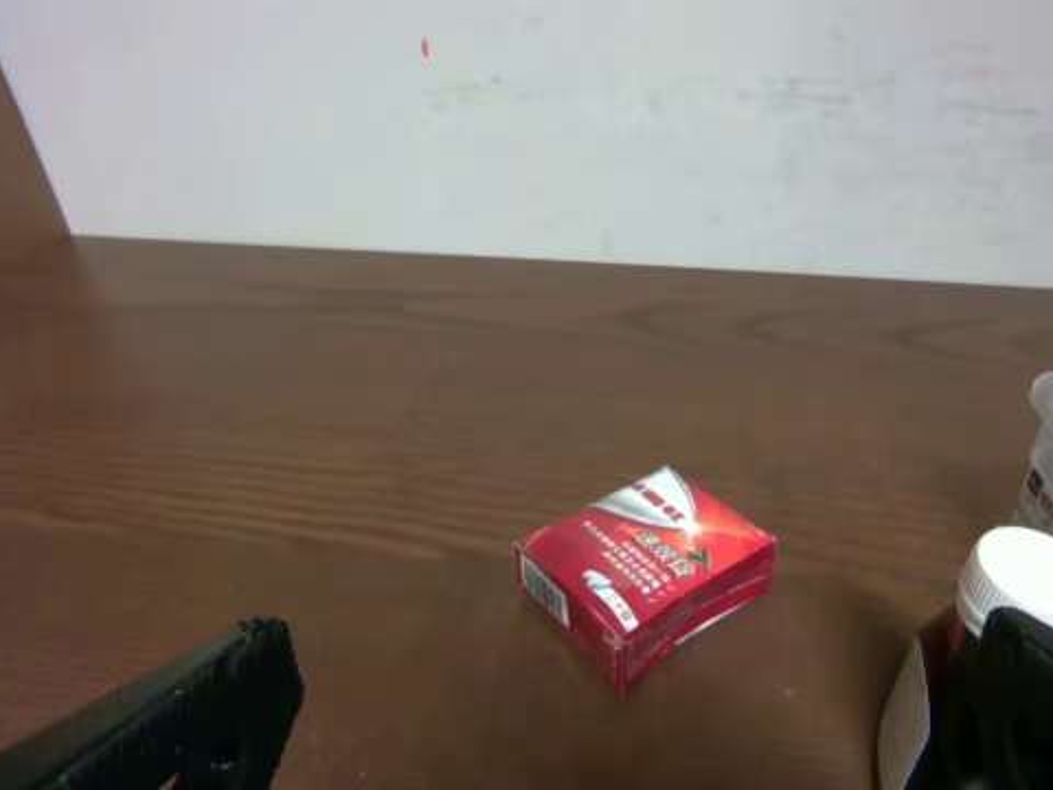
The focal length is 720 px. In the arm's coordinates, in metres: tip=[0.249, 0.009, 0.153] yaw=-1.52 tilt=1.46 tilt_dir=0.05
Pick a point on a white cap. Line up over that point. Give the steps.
White cap: pixel (1025, 571)
Spot straight below the gripper: below the picture
Error right in the picture ≈ 0.108 m
Error up in the picture ≈ 0.069 m
Picture right, in the arm's axes = (cos(yaw), sin(yaw)) = (cos(-1.52), sin(-1.52)) = (0.051, -0.999)
Picture up, in the arm's axes = (-sin(yaw), cos(yaw)) = (0.999, 0.051)
Move = error right · picture right + error up · picture up = 0.108 · (0.051, -0.999) + 0.069 · (0.999, 0.051) = (0.074, -0.104) m
Goal = tip + move = (0.249, 0.009) + (0.074, -0.104) = (0.323, -0.095) m
Distance to move = √(0.074² + (-0.104)²) = 0.128 m
Lined up before moving (within 0.02 m)? 0.128 ≥ 0.02, so no
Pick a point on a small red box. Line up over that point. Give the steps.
Small red box: pixel (646, 567)
Spot straight below the gripper: below the picture
Error right in the picture ≈ 0.016 m
Error up in the picture ≈ 0.137 m
Picture right, in the arm's axes = (cos(yaw), sin(yaw)) = (cos(-1.52), sin(-1.52)) = (0.051, -0.999)
Picture up, in the arm's axes = (-sin(yaw), cos(yaw)) = (0.999, 0.051)
Move = error right · picture right + error up · picture up = 0.016 · (0.051, -0.999) + 0.137 · (0.999, 0.051) = (0.138, -0.009) m
Goal = tip + move = (0.249, 0.009) + (0.138, -0.009) = (0.387, 0.000) m
Distance to move = √(0.138² + (-0.009)²) = 0.138 m
Lined up before moving (within 0.02 m)? 0.138 ≥ 0.02, so no
